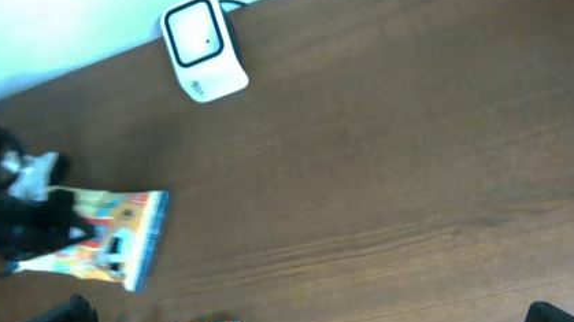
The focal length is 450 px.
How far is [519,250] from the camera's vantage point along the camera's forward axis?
48.0 cm

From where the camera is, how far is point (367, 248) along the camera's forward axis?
1.747 feet

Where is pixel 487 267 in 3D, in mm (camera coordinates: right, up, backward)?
(224, -119, -485)

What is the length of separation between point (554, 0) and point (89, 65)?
0.717 metres

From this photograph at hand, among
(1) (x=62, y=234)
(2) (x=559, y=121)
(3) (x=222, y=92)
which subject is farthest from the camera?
(3) (x=222, y=92)

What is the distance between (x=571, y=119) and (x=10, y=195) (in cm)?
65.8

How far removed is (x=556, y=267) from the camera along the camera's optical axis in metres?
0.464

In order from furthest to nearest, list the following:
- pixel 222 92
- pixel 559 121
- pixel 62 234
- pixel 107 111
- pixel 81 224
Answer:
pixel 107 111, pixel 222 92, pixel 81 224, pixel 62 234, pixel 559 121

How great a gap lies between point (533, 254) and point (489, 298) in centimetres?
6.8

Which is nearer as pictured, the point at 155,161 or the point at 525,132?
the point at 525,132

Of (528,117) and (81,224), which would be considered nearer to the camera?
(528,117)

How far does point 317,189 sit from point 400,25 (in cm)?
25.8

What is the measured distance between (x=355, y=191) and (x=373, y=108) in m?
0.114

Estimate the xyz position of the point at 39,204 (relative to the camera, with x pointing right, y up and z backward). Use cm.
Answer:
(-29.8, -5.3, -54.6)

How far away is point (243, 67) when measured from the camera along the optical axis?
63.9cm

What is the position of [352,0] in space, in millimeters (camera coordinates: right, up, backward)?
(97, 236, -648)

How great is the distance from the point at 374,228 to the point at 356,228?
0.022 metres

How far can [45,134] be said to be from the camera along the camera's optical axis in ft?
2.472

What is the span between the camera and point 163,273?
0.608 metres

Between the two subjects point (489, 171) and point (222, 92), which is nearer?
point (489, 171)

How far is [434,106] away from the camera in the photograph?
1.841ft

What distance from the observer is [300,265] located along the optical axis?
0.552m

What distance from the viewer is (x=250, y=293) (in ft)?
1.842
